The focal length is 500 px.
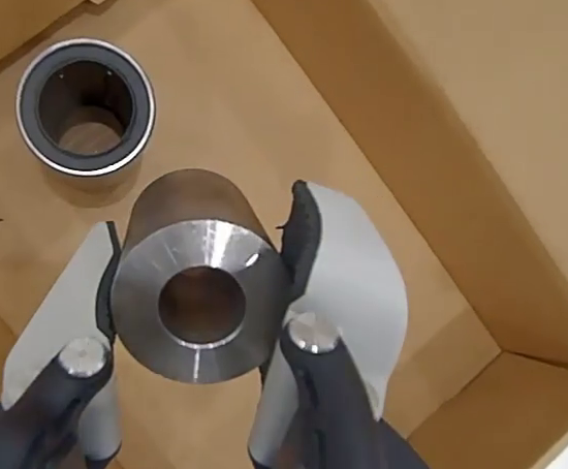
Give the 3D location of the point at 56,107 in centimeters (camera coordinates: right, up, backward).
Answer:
(-9.4, 5.2, -18.8)

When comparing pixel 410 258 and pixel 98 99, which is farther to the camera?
pixel 410 258

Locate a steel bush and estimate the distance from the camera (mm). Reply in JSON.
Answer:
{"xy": [198, 312], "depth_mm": 106}

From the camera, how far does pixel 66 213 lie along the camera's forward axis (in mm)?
226

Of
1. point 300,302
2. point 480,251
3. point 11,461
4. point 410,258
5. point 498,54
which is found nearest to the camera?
point 11,461

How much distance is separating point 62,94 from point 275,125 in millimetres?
109

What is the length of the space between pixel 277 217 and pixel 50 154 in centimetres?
12.4

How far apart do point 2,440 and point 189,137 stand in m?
0.193

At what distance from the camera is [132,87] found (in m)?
0.172

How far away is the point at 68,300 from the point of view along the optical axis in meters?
0.095

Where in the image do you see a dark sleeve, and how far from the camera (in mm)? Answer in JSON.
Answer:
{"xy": [85, 108], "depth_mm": 214}

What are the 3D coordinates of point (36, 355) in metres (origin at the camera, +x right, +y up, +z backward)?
(-0.044, -0.022, -0.082)

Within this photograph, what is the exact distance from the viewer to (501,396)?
0.272m

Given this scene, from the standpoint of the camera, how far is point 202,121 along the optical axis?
244 mm

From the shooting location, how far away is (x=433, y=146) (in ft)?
0.743

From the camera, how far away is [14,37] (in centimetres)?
20.5

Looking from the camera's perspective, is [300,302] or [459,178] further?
[459,178]

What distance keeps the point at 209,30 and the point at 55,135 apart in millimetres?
96

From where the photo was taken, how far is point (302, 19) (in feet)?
0.756
